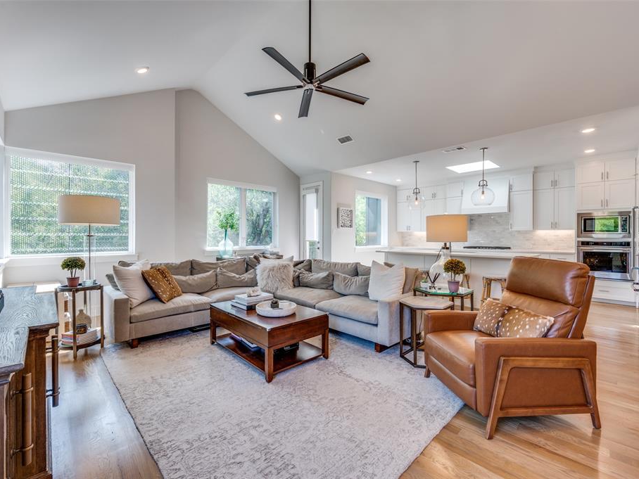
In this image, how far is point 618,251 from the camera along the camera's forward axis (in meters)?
4.99

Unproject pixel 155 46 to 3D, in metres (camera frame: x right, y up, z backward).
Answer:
(-1.76, 2.07, -3.26)

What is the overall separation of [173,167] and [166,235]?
3.72ft

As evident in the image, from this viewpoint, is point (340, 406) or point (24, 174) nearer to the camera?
point (340, 406)

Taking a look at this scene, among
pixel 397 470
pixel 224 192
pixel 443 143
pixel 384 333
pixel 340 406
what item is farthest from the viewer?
pixel 224 192

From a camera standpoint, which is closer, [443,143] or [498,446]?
[498,446]

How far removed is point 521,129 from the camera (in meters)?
4.06

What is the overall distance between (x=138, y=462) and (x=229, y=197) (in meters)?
4.85

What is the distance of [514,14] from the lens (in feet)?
9.08

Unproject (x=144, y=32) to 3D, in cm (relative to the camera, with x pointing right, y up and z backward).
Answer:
(-167, 197, -289)

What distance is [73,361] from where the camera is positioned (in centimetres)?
281

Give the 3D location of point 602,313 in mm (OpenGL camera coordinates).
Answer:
(4173, -1094, -4633)

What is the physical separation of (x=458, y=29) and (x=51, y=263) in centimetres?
559

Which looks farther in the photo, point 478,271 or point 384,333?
point 478,271

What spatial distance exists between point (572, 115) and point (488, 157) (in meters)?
1.75

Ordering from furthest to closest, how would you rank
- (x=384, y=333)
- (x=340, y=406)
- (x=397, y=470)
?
(x=384, y=333) > (x=340, y=406) > (x=397, y=470)

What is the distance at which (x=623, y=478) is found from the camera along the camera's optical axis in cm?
155

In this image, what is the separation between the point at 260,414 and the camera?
2.04 m

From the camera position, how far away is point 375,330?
3077mm

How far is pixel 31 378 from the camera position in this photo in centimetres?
131

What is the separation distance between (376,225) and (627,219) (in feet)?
14.9

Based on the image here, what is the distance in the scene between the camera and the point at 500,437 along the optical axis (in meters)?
1.86

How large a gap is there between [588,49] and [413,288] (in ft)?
9.01
